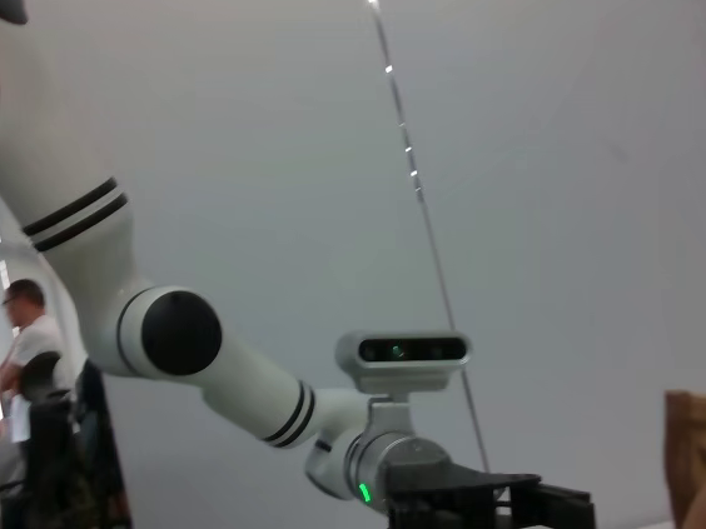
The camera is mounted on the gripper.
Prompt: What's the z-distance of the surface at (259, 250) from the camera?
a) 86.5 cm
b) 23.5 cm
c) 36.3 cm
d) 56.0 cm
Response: a)

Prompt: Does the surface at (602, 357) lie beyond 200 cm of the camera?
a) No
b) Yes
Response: a)

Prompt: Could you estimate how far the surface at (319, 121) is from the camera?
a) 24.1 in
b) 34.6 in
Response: b)

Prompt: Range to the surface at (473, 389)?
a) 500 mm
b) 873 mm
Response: b)

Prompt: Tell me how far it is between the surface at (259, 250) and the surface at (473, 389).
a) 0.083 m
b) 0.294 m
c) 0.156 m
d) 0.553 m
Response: b)

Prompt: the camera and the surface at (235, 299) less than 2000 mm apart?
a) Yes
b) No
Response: a)

